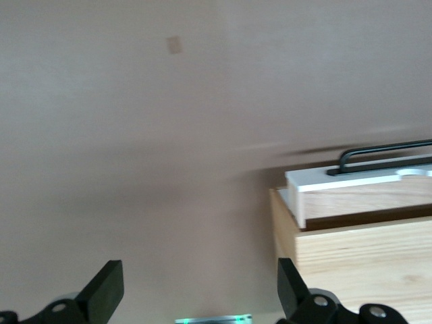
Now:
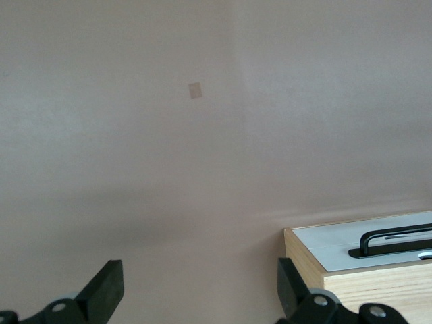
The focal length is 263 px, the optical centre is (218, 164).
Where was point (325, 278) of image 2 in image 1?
[298, 238]
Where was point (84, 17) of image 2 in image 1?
out of view
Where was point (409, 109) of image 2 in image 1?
[410, 59]
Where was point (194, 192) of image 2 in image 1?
[179, 153]
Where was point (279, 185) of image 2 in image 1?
[265, 145]
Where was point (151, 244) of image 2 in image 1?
[140, 204]
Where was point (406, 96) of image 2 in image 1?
[408, 44]
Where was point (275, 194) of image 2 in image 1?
[262, 154]
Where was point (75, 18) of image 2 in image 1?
out of view
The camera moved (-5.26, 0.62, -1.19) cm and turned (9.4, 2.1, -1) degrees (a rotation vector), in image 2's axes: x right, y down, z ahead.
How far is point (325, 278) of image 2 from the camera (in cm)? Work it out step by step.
Same point in image 1: (298, 238)
Lens distortion: small
With the camera's turn undone = (298, 238) rotated by (-9.4, -2.1, 1) degrees = (290, 288)
Disparity in x = 290 - 325 = -35 px
Pixels from centre = 290 - 218 = 72 px
Depth = (focal length * move right - pixels from centre * move ahead) / disparity = (263 * (-5.26) - 72 * (-1.19)) / (-35) = (-1383.38 - (-85.68)) / (-35) = -1297.7 / (-35) = 37.1 cm
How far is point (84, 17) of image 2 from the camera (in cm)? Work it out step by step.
Same point in image 1: out of view, so can't triangulate
Estimated depth ~ 51.5 cm
